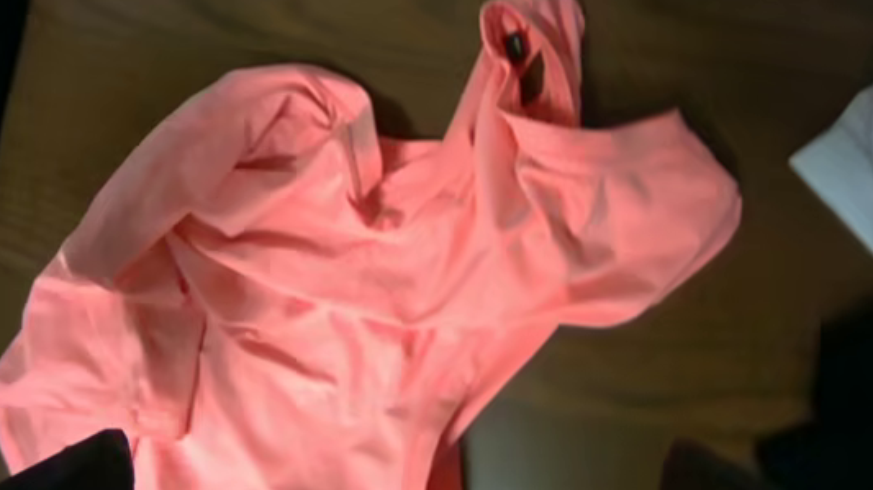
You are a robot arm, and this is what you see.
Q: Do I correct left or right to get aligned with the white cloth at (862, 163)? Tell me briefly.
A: The white cloth at (862, 163) lies to the gripper's right.
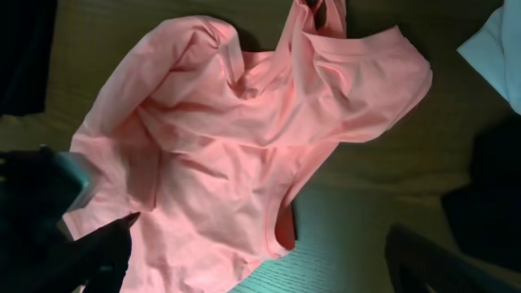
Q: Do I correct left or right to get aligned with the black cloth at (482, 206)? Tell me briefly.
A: The black cloth at (482, 206) lies to the gripper's right.
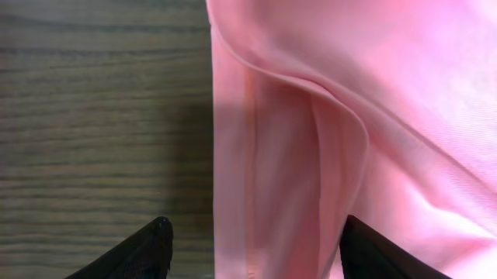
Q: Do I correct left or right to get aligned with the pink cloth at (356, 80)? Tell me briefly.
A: The pink cloth at (356, 80) lies to the gripper's right.
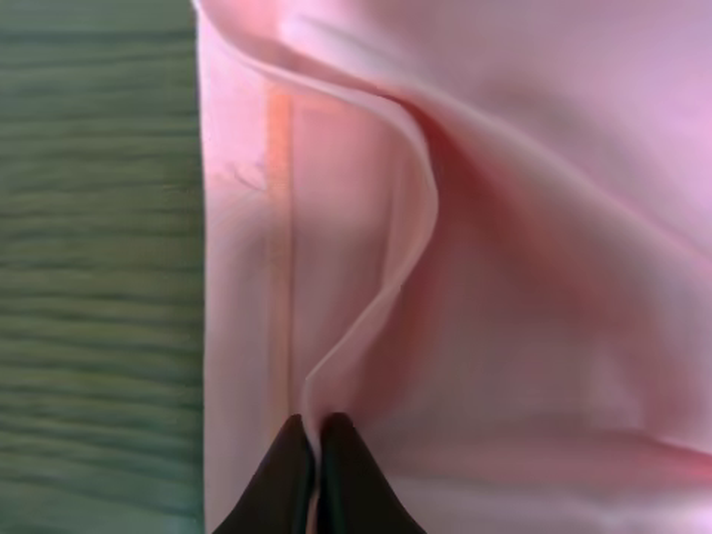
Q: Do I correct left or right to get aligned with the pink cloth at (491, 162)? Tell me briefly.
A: The pink cloth at (491, 162) lies to the gripper's right.
